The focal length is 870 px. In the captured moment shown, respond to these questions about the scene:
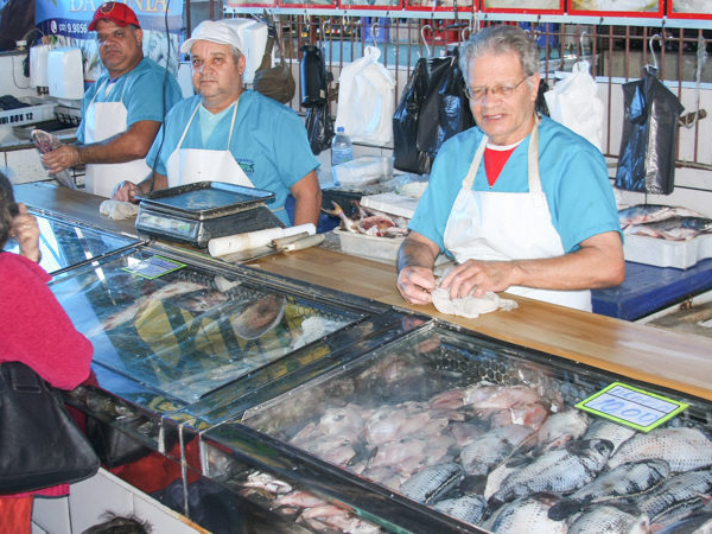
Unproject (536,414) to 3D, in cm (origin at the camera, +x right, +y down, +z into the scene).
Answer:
(42, 34, 199)

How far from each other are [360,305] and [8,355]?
3.15 ft

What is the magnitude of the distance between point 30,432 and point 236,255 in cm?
114

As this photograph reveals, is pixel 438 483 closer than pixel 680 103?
Yes

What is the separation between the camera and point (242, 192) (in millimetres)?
3353

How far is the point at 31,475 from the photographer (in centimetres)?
203

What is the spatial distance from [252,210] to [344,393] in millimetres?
1330

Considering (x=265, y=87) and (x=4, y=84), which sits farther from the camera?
(x=4, y=84)

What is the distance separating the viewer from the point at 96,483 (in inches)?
94.8

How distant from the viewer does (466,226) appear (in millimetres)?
2871

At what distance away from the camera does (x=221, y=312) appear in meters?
2.64

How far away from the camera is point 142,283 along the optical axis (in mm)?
2887

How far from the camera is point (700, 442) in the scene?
5.77 feet

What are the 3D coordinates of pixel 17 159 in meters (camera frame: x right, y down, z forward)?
(-2.39, -0.76, 6.10)

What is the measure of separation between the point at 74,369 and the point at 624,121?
316 cm

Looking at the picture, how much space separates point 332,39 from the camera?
6.67 metres

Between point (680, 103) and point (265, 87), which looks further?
point (265, 87)

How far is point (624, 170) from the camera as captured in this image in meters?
4.35

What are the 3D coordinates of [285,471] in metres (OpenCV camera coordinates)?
(-0.13, 0.39, 1.64)

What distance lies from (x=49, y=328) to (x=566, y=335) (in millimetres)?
1307

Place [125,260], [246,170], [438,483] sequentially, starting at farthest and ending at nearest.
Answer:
[246,170] → [125,260] → [438,483]

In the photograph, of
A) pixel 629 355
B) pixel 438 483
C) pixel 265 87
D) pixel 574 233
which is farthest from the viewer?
pixel 265 87

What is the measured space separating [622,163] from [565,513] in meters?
3.07
